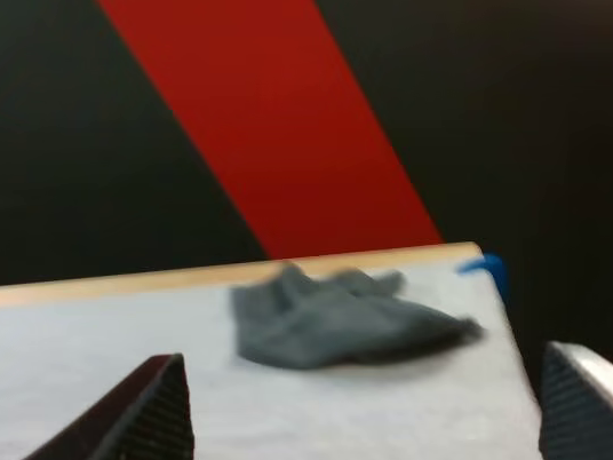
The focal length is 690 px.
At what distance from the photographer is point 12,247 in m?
1.199

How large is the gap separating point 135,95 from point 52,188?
0.724 ft

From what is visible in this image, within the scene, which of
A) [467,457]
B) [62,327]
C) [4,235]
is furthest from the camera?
[4,235]

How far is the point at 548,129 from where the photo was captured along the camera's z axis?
1050 millimetres

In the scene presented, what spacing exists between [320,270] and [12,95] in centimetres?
56.8

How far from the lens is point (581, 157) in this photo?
3.501ft

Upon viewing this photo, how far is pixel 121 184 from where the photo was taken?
1.134 meters

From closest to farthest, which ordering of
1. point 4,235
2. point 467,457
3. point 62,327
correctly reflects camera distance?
point 467,457 < point 62,327 < point 4,235

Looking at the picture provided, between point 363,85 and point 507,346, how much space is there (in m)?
0.494

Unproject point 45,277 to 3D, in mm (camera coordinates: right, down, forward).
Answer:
(-454, 83, 1231)

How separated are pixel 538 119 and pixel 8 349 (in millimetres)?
783

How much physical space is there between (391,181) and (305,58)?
0.778ft

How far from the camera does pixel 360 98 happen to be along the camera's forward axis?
40.96 inches

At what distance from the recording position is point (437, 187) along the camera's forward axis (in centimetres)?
110.8

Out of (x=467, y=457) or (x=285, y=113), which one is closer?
(x=467, y=457)

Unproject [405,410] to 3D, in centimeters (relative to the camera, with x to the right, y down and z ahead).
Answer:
(8.9, 16.2, 61.9)

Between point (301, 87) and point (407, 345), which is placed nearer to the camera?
point (407, 345)

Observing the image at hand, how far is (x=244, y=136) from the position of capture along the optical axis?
1085 millimetres

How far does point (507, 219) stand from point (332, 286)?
1.519 ft

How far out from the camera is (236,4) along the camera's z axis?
3.195ft

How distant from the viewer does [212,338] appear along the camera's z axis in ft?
2.499

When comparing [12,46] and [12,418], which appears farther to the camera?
[12,46]

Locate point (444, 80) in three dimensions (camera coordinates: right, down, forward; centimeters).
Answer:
(20.2, -21.8, 102.2)
